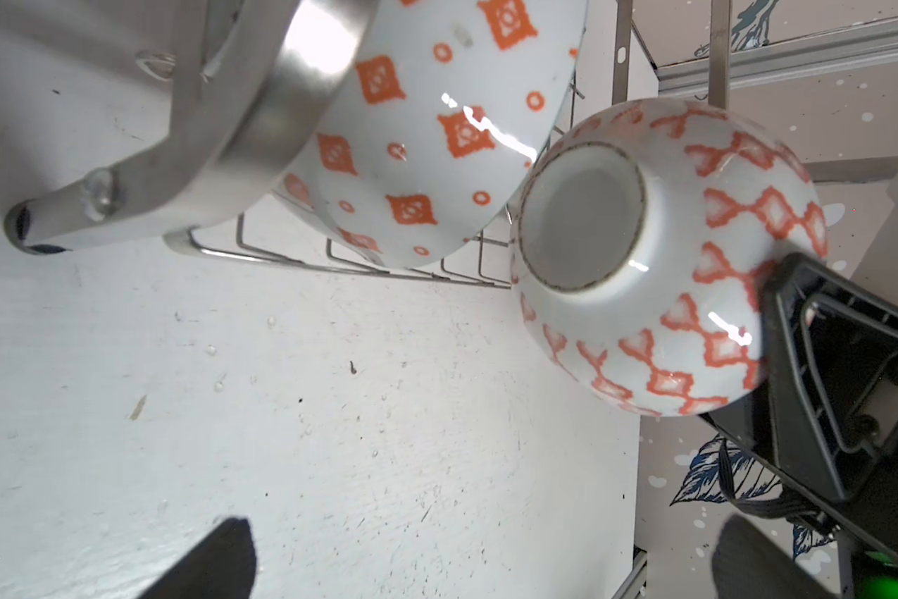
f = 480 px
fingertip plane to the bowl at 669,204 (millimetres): 71
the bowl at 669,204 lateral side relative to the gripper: right
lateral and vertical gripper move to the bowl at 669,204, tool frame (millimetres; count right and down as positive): [57, -40]
